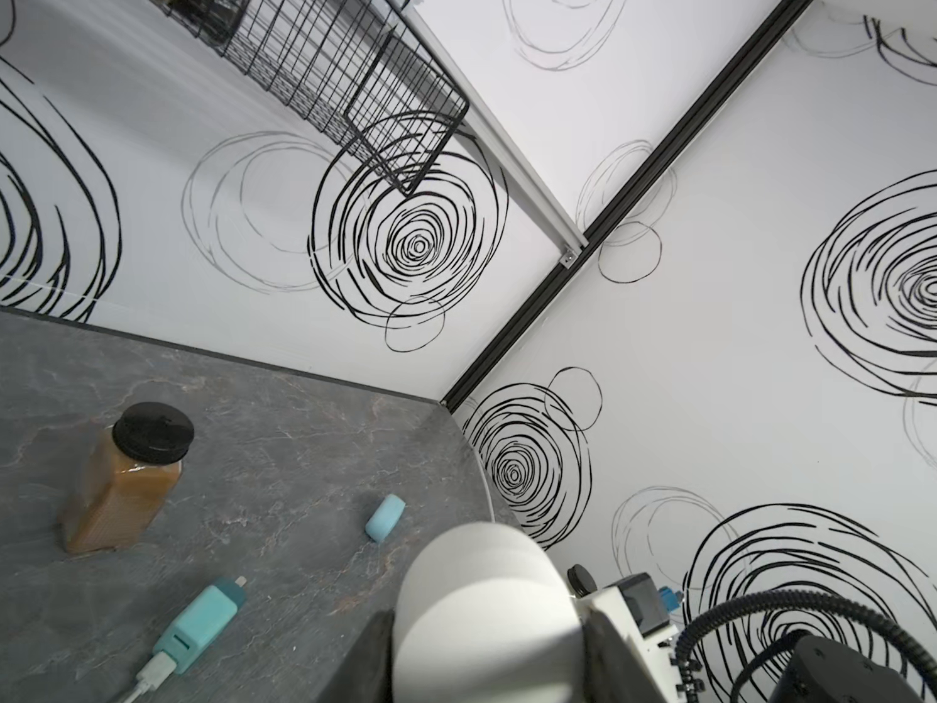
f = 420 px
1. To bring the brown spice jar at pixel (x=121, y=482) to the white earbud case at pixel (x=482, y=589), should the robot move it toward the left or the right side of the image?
Right
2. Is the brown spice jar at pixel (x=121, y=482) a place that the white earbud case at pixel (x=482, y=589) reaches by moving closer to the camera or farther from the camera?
Farther
